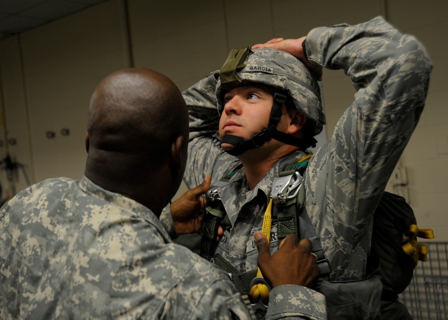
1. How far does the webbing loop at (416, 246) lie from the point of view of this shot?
~1.49 m
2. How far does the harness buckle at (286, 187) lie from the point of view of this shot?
~1.40 m
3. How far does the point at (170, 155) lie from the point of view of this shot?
~1.10 m
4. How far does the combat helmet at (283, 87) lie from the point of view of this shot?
~1.52 m
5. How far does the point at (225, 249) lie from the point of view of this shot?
~1.50 m
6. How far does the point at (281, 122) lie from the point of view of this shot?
~1.56 m
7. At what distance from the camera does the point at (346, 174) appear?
~1.33 m
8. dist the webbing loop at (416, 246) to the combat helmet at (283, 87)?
~0.47 m
